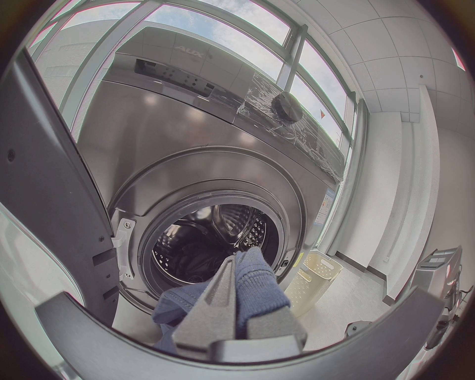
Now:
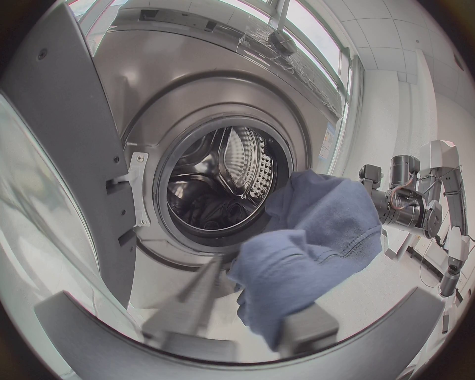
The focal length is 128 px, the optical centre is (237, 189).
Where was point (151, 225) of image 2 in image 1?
[134, 279]
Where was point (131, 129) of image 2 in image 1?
[120, 197]
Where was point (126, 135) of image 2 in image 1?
[115, 203]
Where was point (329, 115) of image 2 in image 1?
[329, 181]
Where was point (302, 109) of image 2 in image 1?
[300, 180]
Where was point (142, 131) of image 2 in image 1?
[131, 200]
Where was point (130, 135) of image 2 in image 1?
[119, 202]
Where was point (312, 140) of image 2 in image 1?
[307, 209]
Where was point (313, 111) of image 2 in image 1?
[312, 180]
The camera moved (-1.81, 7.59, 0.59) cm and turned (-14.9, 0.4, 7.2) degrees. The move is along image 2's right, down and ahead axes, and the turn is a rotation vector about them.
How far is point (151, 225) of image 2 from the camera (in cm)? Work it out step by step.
Match in image 1: (134, 279)
Lens distortion: too large to triangulate
Depth by eye ≈ 20.5 cm
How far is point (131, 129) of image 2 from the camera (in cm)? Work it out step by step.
Match in image 1: (120, 197)
Lens distortion: too large to triangulate
Depth by eye ≈ 13.5 cm
